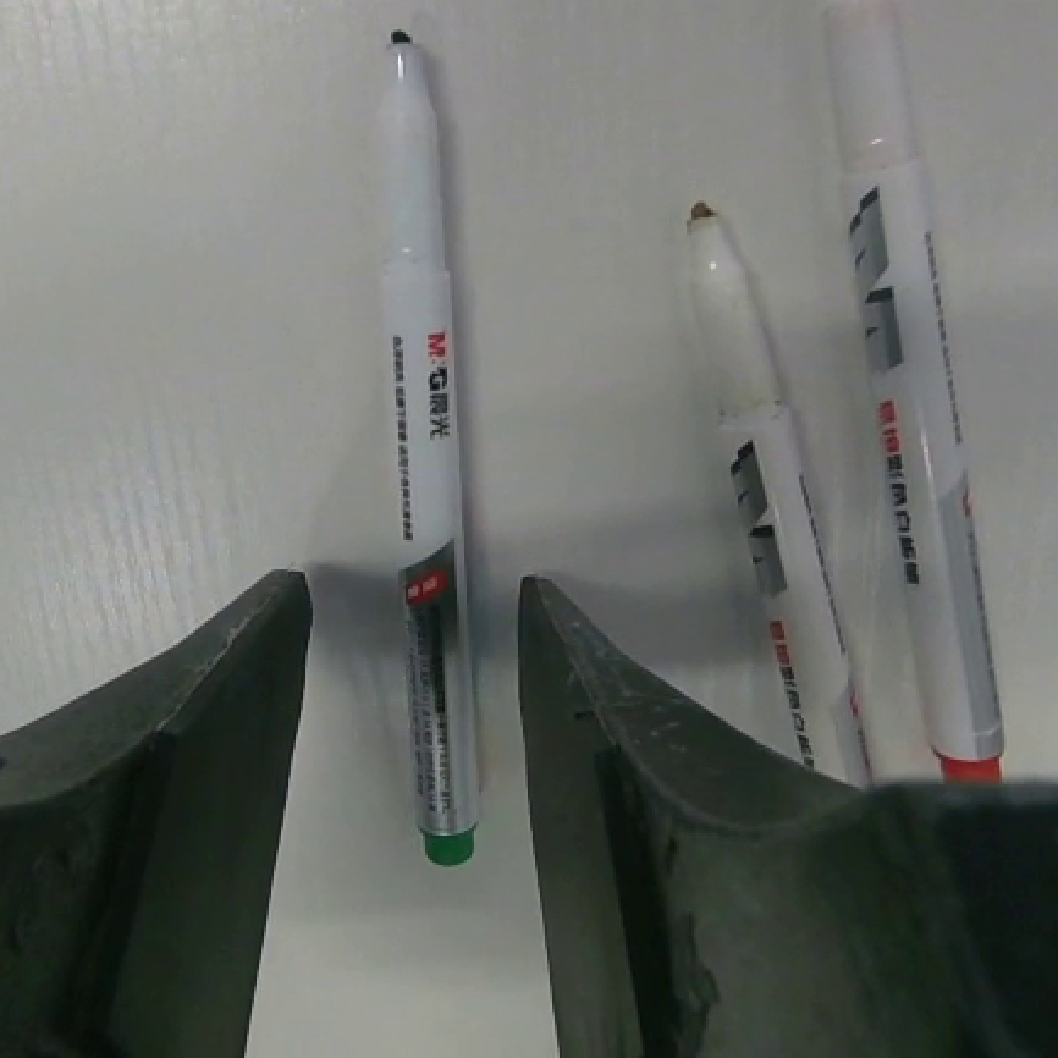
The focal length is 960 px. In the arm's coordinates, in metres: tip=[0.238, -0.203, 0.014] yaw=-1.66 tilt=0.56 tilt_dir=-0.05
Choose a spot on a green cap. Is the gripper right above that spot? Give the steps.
Green cap: pixel (443, 849)
Where the gripper would land: (457, 598)
Error right in the picture ≈ -0.003 m
Error up in the picture ≈ -0.047 m
Picture right, in the arm's axes = (cos(yaw), sin(yaw)) = (cos(-1.66), sin(-1.66)) = (-0.089, -0.996)
Picture up, in the arm's axes = (-sin(yaw), cos(yaw)) = (0.996, -0.089)
Move = error right × picture right + error up × picture up = -0.003 × (-0.089, -0.996) + (-0.047) × (0.996, -0.089) = (-0.047, 0.007) m
Target = tip + move = (0.238, -0.203) + (-0.047, 0.007) = (0.191, -0.196) m
Length of the move = √((-0.047)² + 0.007²) = 0.048 m
Lined up (within 0.02 m)? 0.048 ≥ 0.02, so no
